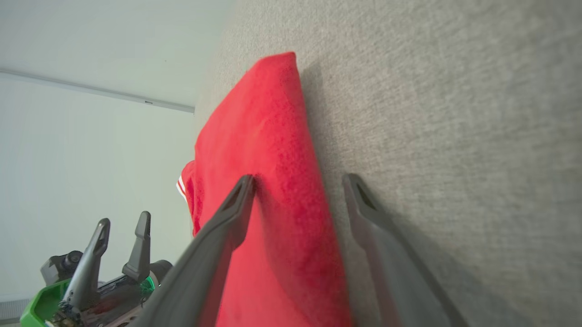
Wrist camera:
Q: Relative to the camera, is the spot at x=200, y=12 nearer than the spot at x=458, y=32? Yes or no?
A: no
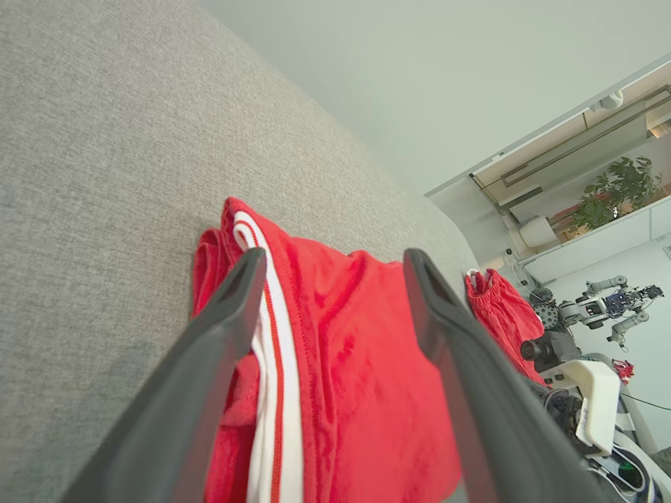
Q: Relative to the camera, is the garment at pixel x=358, y=348 nearer than the desk at pixel x=15, y=210? Yes or no?
A: no
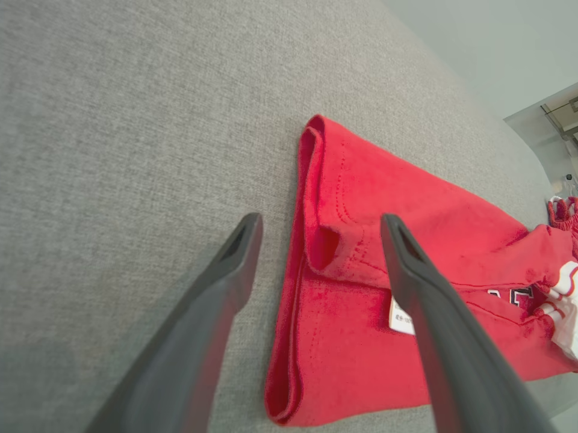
Q: Relative to the camera, is the spot at x=84, y=337 nearer than the spot at x=526, y=370? Yes or no?
A: yes
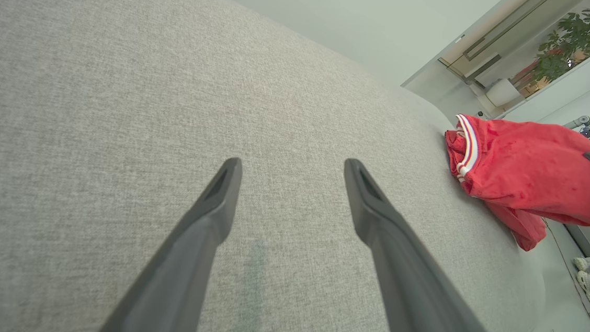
Q: Relative to the camera, is the spot at x=532, y=16 nearer than the garment at pixel x=530, y=171? Yes or no?
A: no
